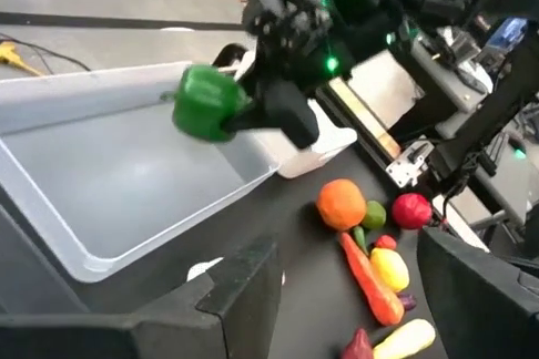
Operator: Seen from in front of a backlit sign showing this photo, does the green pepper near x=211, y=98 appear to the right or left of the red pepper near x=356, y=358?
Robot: left
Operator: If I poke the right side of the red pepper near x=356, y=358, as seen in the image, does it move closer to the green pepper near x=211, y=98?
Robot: yes
